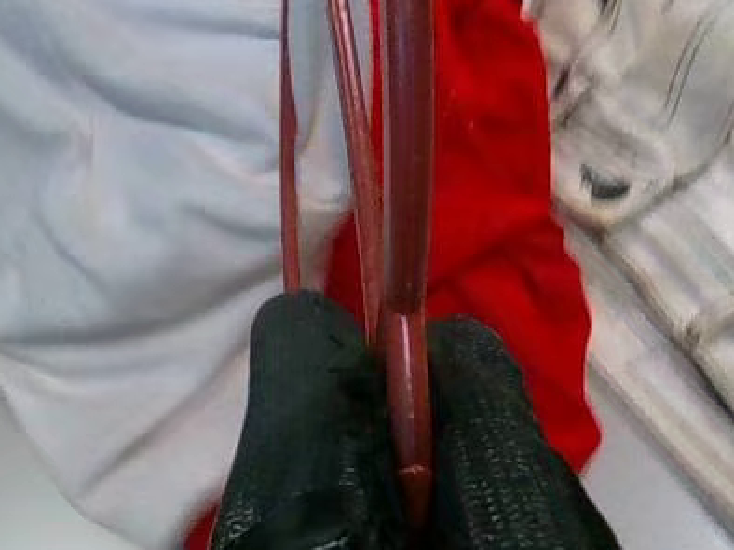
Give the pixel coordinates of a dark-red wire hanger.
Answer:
(388, 116)

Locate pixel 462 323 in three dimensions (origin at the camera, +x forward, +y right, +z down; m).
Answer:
(0.084, 0.010, 0.005)

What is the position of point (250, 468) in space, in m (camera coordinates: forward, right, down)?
(0.064, -0.010, 0.016)

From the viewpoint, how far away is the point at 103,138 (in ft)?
0.737

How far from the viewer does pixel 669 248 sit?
0.322m

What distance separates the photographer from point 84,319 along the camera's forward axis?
0.755 feet

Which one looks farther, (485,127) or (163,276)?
(485,127)

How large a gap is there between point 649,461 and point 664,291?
7.7 centimetres

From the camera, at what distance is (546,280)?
316 mm

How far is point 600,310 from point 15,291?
0.745 feet

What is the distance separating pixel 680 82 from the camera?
0.351 m

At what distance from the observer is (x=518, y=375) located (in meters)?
0.079

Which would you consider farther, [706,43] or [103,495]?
[706,43]

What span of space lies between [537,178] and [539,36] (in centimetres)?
7.0

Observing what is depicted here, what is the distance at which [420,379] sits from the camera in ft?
0.231

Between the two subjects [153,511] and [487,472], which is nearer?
[487,472]

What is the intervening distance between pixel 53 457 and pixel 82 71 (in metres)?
0.124

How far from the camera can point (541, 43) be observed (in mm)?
363
